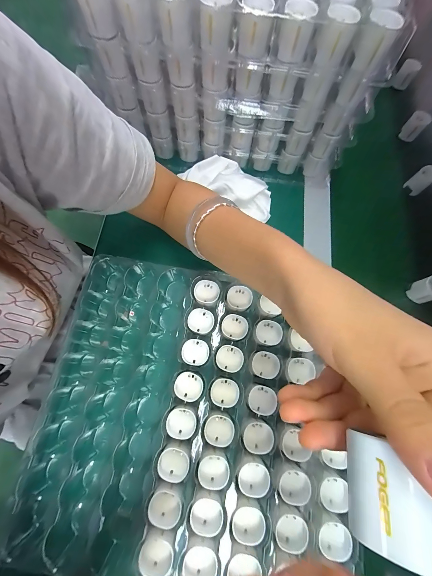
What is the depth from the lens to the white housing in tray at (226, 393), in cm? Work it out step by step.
Edge pixels: (224, 378), (224, 408)
Real size across the view ≈ 3.4 cm
Size in the image = 408 − 378 = 30 px
Focal length ≈ 240 px
Distance from the camera = focal length × real size ÷ size in the image = 240 × 3.4 ÷ 30 = 27.2 cm
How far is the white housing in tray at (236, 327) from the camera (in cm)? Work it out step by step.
Edge pixels: (220, 327), (248, 327)
Real size across the view ≈ 3.3 cm
Size in the image = 248 − 220 = 28 px
Distance from the camera = focal length × real size ÷ size in the image = 240 × 3.3 ÷ 28 = 28.3 cm
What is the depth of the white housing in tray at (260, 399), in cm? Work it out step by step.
Edge pixels: (262, 385), (262, 416)
Real size across the view ≈ 3.4 cm
Size in the image = 416 − 385 = 31 px
Distance from the camera = focal length × real size ÷ size in the image = 240 × 3.4 ÷ 31 = 26.3 cm
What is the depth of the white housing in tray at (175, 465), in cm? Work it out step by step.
Edge pixels: (173, 447), (173, 483)
Real size across the view ≈ 3.7 cm
Size in the image = 483 − 447 = 36 px
Distance from the camera = focal length × real size ÷ size in the image = 240 × 3.7 ÷ 36 = 24.7 cm
